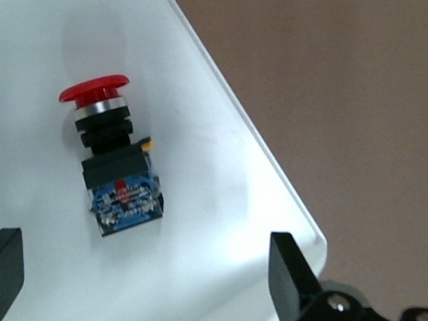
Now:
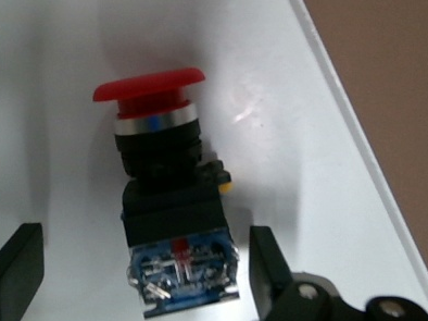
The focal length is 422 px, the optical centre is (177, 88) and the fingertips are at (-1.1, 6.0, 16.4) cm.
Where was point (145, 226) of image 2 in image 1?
[97, 175]
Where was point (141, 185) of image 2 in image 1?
[93, 150]
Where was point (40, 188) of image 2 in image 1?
[31, 167]
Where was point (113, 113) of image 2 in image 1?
[74, 108]
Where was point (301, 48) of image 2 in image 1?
[196, 58]
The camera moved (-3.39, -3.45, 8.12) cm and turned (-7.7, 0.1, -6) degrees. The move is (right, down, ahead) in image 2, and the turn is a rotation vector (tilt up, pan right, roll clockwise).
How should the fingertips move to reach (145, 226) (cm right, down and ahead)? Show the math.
Same point in image 1: (97, 175)
Lens distortion: small
Without the rotation = (97, 175) rotated by (7.7, -0.1, 6) degrees = (92, 109)
Parallax in y = 109 − 226 = -117 px
Pixels from centre = 109 − 88 = 21 px
Depth = (focal length × move down − pixels from centre × move ahead) / parallax = (422 × (-3.45) − 21 × 8.12) / (-117) = (-1455.9 − 170.52) / (-117) = -1626.42 / (-117) = 13.9 cm
Right of the camera = (x − centre x) × depth / focal length = (145 − 177) × 13.9 / 422 = -1.1 cm
Down from the camera = (y − centre y) × depth / focal length = (226 − 88) × 13.9 / 422 = 4.5 cm
From the fingertips = (right, down, depth) − fingertips = (-1.1, 4.5, 13.9) − (-1.1, 6.0, 16.4) = (0.0, -1.5, -2.5) cm
Between the fingers? maybe
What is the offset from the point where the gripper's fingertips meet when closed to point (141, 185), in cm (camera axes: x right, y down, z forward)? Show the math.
Same point in image 1: (93, 150)
Lens distortion: small
Without the rotation = (93, 150) rotated by (7.7, -0.1, 6) degrees = (90, 84)
Parallax in y = 84 − 185 = -101 px
Pixels from centre = 84 − 88 = -4 px
Depth = (focal length × move down − pixels from centre × move ahead) / parallax = (422 × (-3.45) − (-4) × 8.12) / (-101) = (-1455.9 − (-32.48)) / (-101) = -1423.42 / (-101) = 14.1 cm
Right of the camera = (x − centre x) × depth / focal length = (141 − 177) × 14.1 / 422 = -1.2 cm
Down from the camera = (y − centre y) × depth / focal length = (185 − 88) × 14.1 / 422 = 3.2 cm
From the fingertips = (right, down, depth) − fingertips = (-1.2, 3.2, 14.1) − (-1.1, 6.0, 16.4) = (-0.1, -2.8, -2.3) cm
Between the fingers? no
